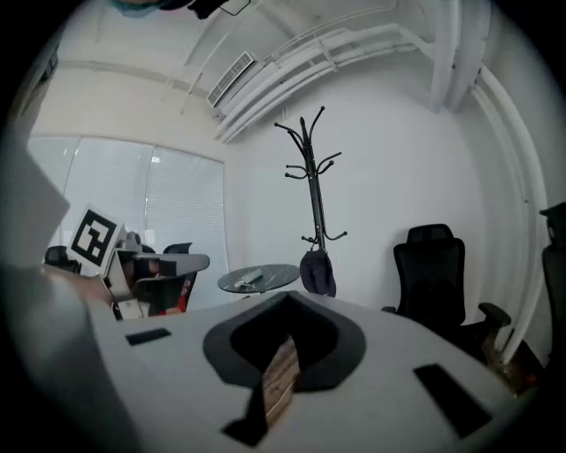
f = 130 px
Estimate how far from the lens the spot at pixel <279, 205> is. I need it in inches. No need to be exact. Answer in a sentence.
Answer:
From the lens, the spot at pixel <279, 205> is about 64 in away.
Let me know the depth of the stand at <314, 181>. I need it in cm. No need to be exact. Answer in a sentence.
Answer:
Seen from the camera, the stand at <314, 181> lies at a depth of 64 cm.
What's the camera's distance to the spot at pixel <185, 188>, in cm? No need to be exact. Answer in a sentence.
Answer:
From the viewpoint of this photo, the spot at pixel <185, 188> is 157 cm away.
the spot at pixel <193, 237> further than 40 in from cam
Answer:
yes
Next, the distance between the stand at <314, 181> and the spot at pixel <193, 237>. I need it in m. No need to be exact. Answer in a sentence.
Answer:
The stand at <314, 181> and the spot at pixel <193, 237> sit about 1.74 m from each other.
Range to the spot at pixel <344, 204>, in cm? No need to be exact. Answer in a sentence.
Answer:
The spot at pixel <344, 204> is at a depth of 116 cm.
